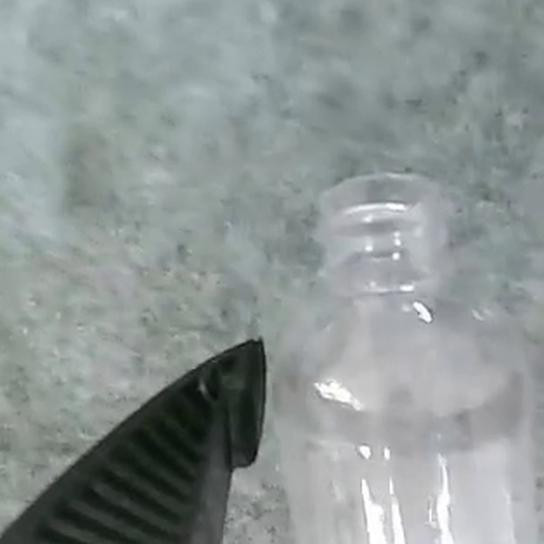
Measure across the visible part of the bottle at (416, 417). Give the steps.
True span ≈ 4.9 cm
Edge pixels: (274, 423), (530, 414)
Span in pixels = √((530 - 274)² + (423 - 414)²) = 256 px
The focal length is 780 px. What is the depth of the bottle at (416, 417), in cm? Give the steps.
Distance from the camera = focal length · true span / span in pixels = 780 · 4.9 / 256 = 14.9 cm
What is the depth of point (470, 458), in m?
0.144
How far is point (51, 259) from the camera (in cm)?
14.1
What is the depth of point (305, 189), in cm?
13.5
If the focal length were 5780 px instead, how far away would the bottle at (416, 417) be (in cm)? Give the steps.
Distance from the camera = focal length · true span / span in pixels = 5780 · 4.9 / 256 = 110.6 cm
